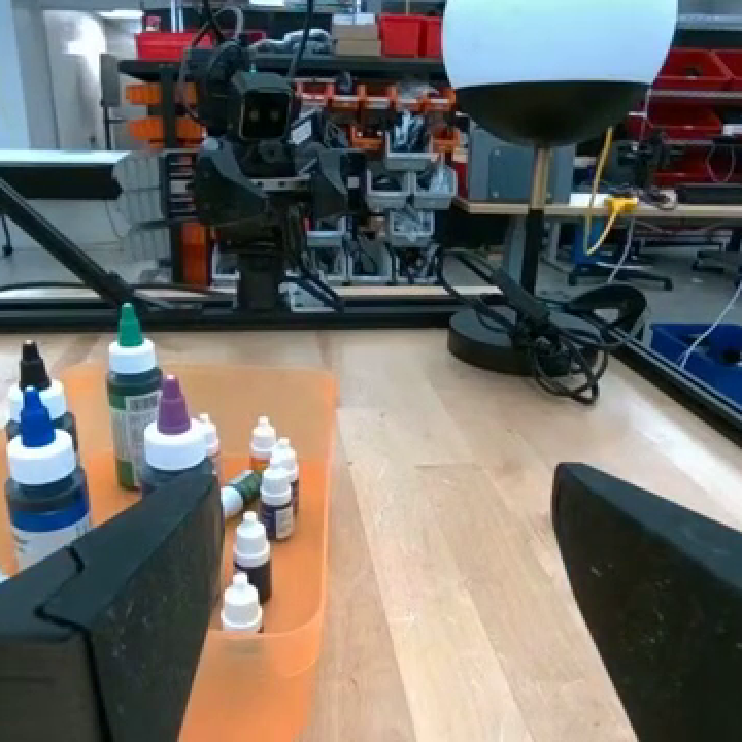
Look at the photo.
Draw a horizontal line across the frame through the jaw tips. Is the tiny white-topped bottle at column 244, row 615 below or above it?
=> below
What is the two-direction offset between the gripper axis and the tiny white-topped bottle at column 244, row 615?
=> 46mm left; 136mm down
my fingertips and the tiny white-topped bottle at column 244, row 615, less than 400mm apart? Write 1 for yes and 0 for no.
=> 1
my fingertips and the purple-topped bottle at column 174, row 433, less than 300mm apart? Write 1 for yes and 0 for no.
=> 1
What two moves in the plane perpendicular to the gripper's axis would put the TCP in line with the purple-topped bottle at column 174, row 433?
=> 81mm left; 76mm down
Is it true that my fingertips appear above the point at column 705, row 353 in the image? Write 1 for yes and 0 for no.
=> 0
